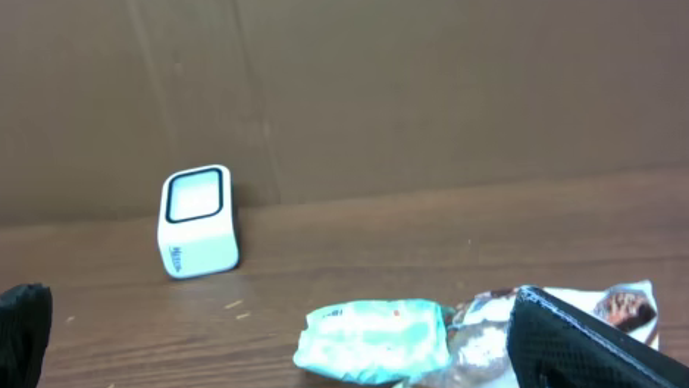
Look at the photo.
Toward the teal packet, the scanner must move in the image in this vertical direction: down.
Compared with the scanner, the teal packet sits to the right in the photo.
